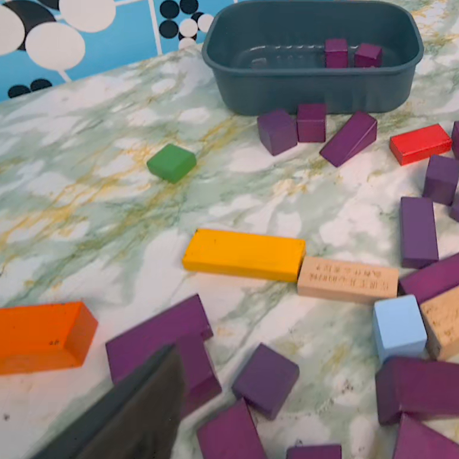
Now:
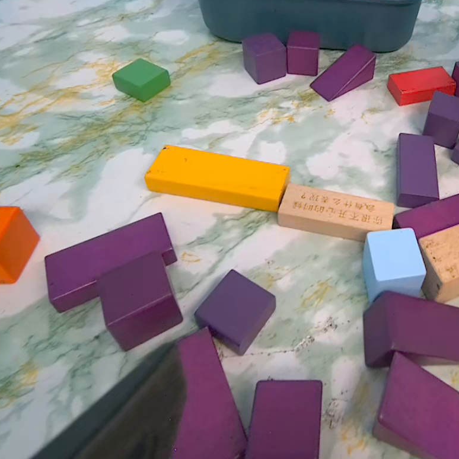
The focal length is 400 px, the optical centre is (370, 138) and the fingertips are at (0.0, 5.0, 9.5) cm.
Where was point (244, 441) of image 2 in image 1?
out of view
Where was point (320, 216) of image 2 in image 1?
[334, 285]
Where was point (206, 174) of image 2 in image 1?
[233, 253]
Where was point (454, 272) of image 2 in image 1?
[452, 335]
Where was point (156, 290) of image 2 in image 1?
[199, 371]
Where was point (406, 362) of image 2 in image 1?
[412, 421]
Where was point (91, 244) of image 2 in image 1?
[142, 328]
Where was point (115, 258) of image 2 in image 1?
[163, 339]
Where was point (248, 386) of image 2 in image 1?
[280, 450]
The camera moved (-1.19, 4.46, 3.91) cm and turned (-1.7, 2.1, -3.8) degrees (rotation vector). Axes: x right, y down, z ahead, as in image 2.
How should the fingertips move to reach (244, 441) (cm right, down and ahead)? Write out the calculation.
Same point in image 1: out of view, so can't triangulate
Depth by eye ≈ 17.5 cm
Right of the camera ≈ -5.6 cm
Down from the camera ≈ 12.5 cm
From the fingertips = (right, down, depth) - fingertips = (-5.6, 12.5, 17.5) - (0.0, 5.0, 9.5) = (-5.6, 7.5, 8.0) cm
If I closed now, would that point be between the fingertips? no
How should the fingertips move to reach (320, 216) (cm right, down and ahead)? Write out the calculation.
Same point in image 1: (334, 285)
Lens distortion: small, but non-square pixels can throw off triangulation
Depth by eye ≈ 26.3 cm
Right of the camera ≈ -3.3 cm
Down from the camera ≈ 4.8 cm
From the fingertips = (right, down, depth) - fingertips = (-3.3, 4.8, 26.3) - (0.0, 5.0, 9.5) = (-3.3, -0.2, 16.8) cm
If I closed now, would that point be between the fingertips? no
